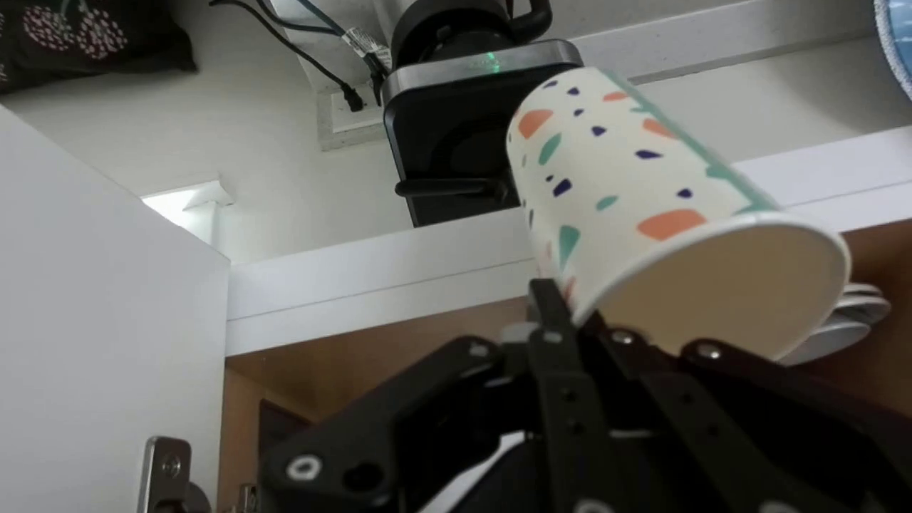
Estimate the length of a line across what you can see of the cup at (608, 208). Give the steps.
Physical span ≈ 12.9 cm
Edge pixels: (507, 135), (796, 344)
Span in the image = √((796 - 507)² + (344 - 135)²) = 357 px
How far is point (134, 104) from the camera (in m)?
0.843
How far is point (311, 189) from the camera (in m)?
0.741
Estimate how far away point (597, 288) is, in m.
0.138
